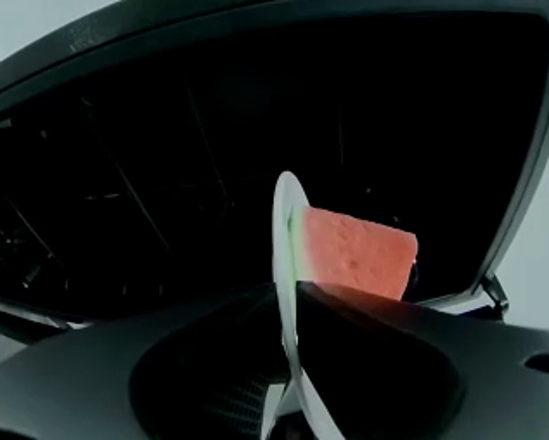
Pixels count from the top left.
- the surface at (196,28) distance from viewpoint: 111 millimeters
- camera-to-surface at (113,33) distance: 111 millimeters
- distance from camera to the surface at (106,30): 109 millimeters
